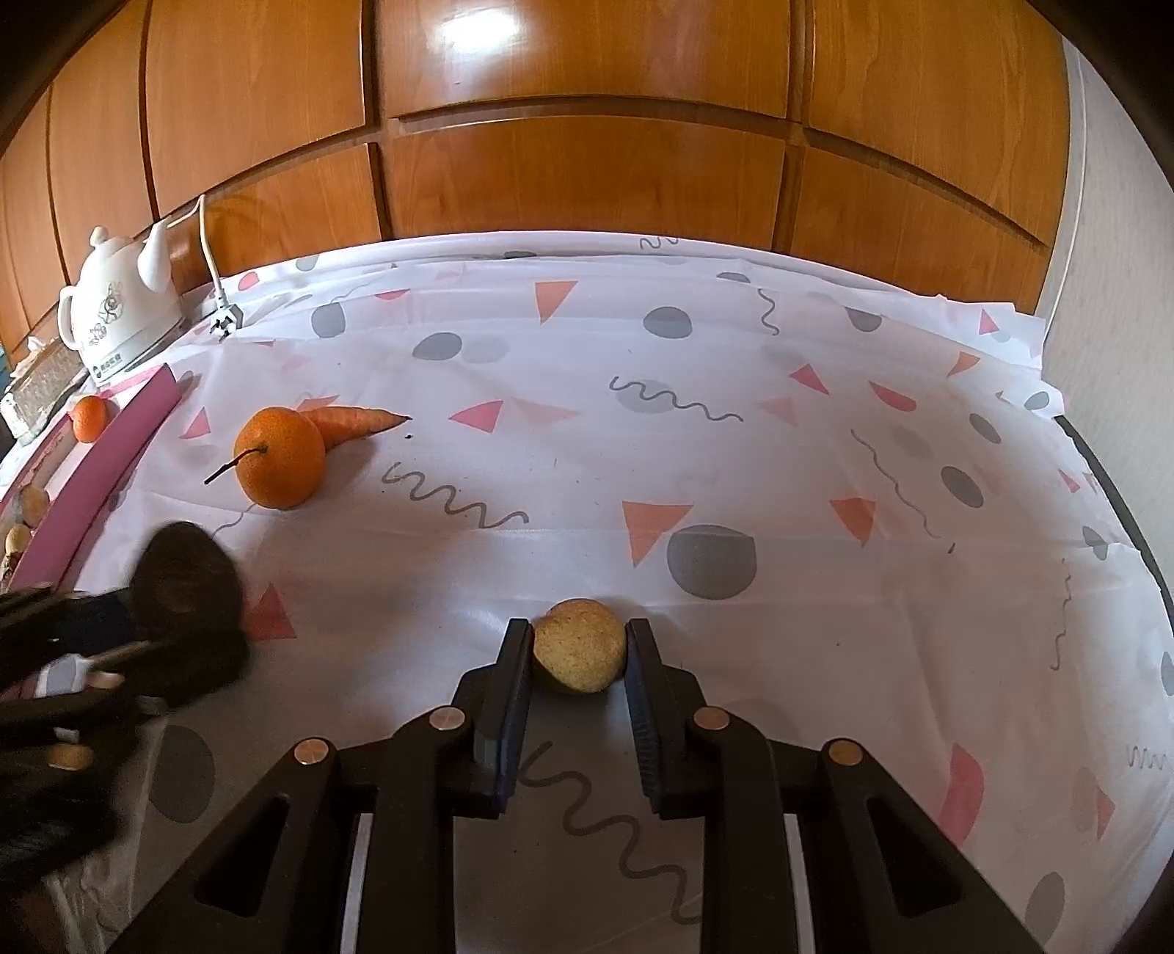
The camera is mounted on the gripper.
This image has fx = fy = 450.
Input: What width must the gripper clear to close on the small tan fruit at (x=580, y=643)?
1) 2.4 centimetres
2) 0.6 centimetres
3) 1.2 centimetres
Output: 1
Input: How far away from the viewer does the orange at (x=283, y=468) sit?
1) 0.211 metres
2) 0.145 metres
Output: 2
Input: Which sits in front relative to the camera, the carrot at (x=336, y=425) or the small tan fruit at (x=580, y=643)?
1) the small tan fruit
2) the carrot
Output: 1
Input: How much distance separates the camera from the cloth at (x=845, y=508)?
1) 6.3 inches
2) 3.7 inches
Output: 1
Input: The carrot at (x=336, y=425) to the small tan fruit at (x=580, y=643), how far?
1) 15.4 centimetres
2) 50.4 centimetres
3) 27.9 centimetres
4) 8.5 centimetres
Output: 1
